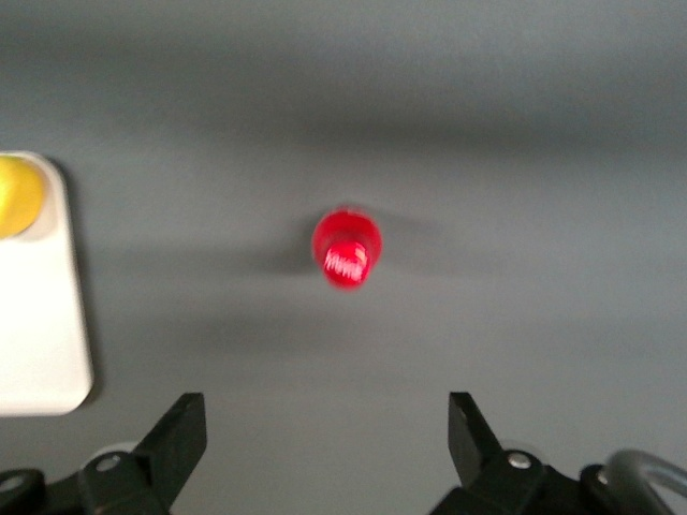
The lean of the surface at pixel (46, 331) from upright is 89 degrees.
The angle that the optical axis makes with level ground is 81 degrees.
